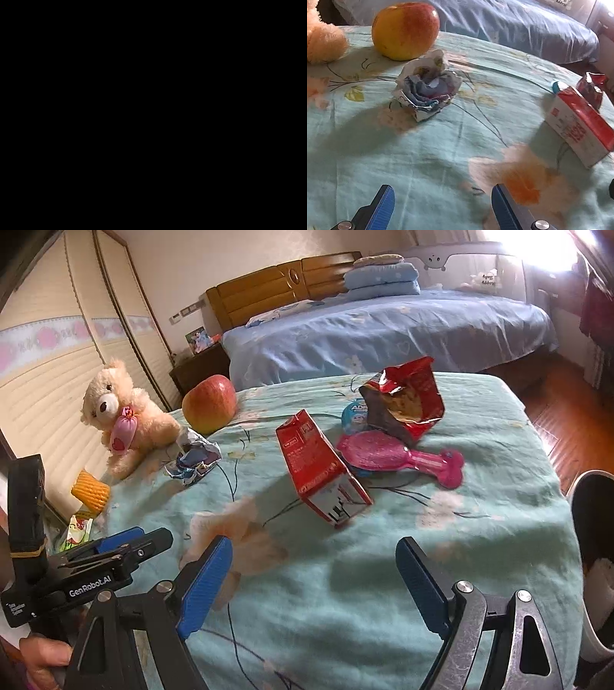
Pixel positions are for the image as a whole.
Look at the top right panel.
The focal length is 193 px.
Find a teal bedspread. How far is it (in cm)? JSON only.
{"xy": [331, 159], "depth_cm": 14.2}
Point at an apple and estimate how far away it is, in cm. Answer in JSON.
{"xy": [406, 30], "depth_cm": 20.5}
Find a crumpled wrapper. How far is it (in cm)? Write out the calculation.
Pixel: (429, 86)
Opposite edges: (400, 104), (448, 69)
Apparent size = √((448 − 400)² + (104 − 69)²) = 59 px
Actual size ≈ 5.5 cm
Distance = focal length × actual size / apparent size = 193 × 5.5 / 59 = 18.0 cm
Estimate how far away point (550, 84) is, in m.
0.271
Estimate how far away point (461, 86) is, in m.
0.226
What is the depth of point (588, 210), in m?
0.142
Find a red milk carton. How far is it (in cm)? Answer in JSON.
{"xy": [580, 126], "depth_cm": 16.2}
